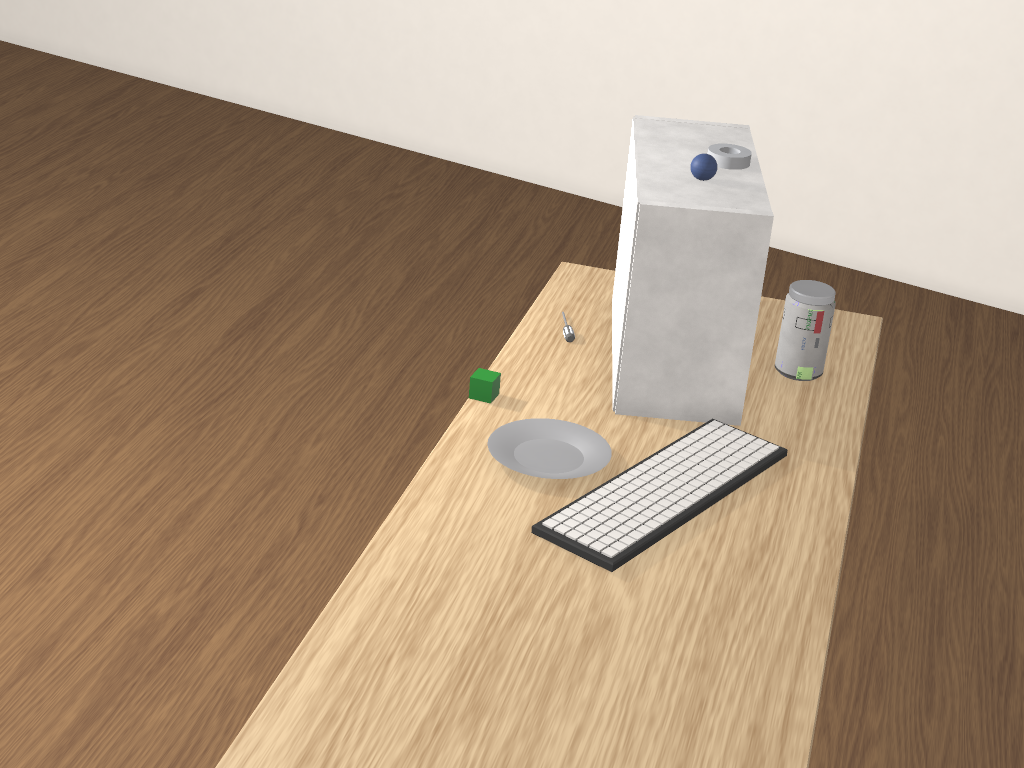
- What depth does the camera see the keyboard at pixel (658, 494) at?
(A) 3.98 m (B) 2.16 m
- B
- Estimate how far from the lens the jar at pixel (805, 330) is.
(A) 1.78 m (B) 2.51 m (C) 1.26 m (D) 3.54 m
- B
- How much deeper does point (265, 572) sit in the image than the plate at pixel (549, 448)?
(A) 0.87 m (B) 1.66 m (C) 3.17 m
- A
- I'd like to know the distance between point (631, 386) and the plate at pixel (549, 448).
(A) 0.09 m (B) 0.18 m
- B
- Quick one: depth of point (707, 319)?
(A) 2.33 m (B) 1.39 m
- A
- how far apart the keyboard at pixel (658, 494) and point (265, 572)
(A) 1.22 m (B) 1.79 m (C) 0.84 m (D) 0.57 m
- A
